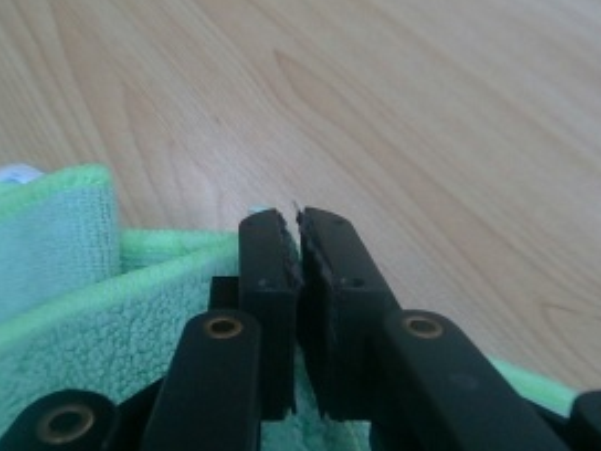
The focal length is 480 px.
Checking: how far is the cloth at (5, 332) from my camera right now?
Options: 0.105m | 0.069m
0.105m
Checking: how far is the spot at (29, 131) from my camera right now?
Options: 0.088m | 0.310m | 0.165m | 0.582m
0.165m
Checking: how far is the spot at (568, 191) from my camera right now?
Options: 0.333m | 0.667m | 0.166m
0.166m
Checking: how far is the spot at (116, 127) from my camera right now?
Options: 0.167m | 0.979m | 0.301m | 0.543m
0.167m
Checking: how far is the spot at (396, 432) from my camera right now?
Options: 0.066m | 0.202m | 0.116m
0.066m
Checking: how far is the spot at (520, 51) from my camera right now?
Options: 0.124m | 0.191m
0.191m
